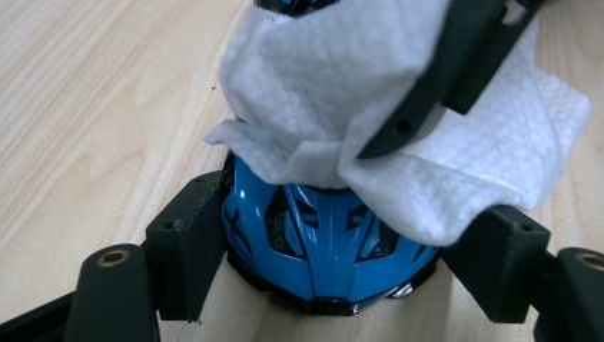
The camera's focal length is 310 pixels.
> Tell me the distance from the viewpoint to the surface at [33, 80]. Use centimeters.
14.6 cm
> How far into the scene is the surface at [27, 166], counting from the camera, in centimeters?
12.7 cm
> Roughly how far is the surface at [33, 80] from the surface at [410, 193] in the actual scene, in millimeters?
177 mm
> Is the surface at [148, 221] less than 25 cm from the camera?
yes
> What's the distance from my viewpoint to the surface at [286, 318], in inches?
3.9 in
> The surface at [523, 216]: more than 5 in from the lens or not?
no
